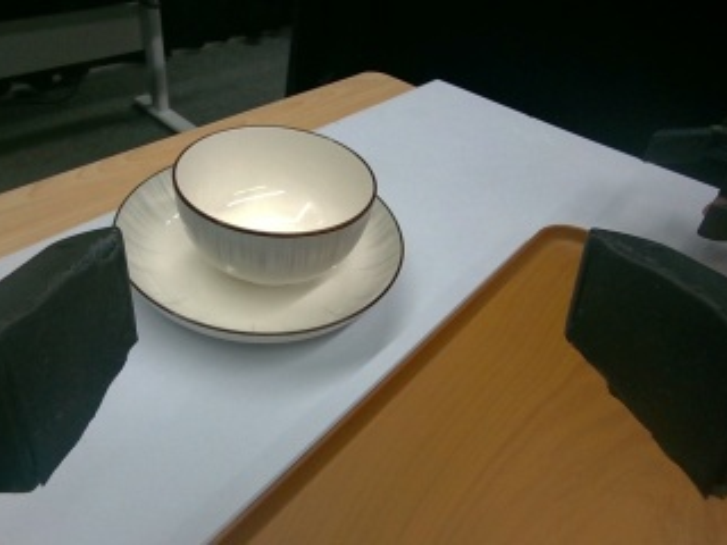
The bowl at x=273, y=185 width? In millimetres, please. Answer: To fit around the bowl at x=273, y=185, the fingers should spread 112 millimetres.
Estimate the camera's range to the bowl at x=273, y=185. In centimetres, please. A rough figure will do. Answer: Seen from the camera, the bowl at x=273, y=185 lies at a depth of 35 centimetres.
